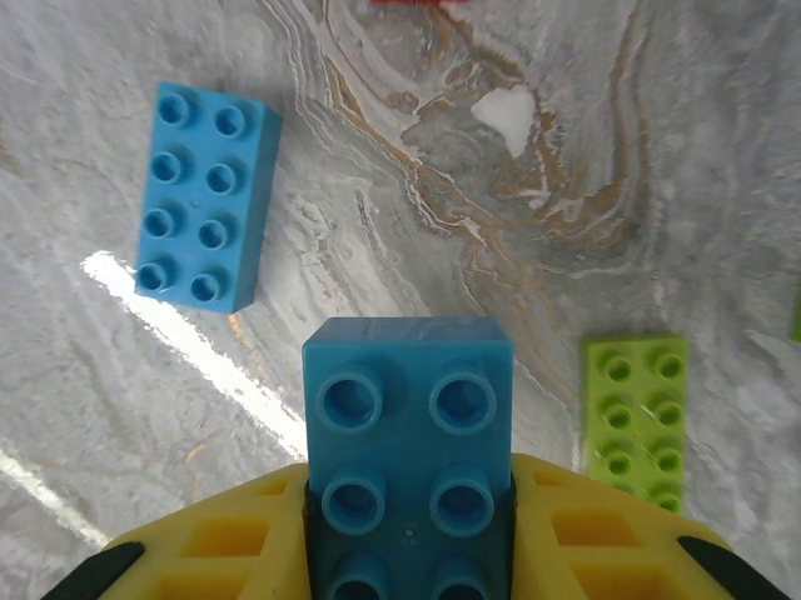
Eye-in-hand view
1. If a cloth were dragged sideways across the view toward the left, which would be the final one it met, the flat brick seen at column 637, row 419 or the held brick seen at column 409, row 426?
the held brick
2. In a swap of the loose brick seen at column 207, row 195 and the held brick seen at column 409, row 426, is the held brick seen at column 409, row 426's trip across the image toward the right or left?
left
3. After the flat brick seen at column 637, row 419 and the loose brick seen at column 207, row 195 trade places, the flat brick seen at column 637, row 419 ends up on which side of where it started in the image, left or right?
left
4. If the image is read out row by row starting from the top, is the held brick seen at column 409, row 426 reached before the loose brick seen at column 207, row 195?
no
